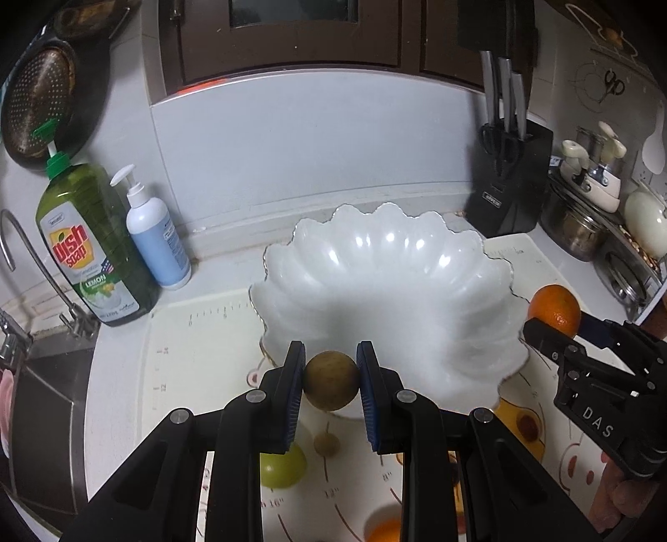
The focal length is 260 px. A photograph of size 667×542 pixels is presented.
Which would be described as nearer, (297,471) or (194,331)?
(297,471)

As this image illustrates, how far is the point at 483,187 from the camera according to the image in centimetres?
38.3

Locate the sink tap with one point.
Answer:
[43, 268]

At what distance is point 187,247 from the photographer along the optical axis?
34.8cm

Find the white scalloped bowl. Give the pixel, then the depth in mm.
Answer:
[387,292], 311 mm

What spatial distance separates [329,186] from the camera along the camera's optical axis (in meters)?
0.37

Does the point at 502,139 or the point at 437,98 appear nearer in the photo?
the point at 502,139

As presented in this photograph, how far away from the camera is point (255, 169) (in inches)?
12.51

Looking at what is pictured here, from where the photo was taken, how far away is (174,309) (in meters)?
0.30

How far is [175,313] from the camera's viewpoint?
0.974ft

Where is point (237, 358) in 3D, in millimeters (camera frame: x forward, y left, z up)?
(256, 100, -82)

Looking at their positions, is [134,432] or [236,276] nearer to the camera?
[134,432]

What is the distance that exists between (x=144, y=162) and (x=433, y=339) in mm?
424

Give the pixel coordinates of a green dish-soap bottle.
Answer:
(94,246)

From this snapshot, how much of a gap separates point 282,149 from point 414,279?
249mm

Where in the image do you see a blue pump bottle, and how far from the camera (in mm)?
(156, 242), 261 mm

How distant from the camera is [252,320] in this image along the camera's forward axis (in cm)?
29.1

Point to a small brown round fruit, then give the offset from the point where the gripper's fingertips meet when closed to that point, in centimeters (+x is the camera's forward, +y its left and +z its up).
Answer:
(331, 380), offset (-3.5, 0.0, -0.3)

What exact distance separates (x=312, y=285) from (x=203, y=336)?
0.478 feet

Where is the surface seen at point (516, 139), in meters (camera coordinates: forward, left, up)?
(0.257, -0.274, 0.212)

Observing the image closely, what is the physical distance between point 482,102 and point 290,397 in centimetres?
50.7

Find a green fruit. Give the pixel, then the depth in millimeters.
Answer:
[281,469], 148 millimeters

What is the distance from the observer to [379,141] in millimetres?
338
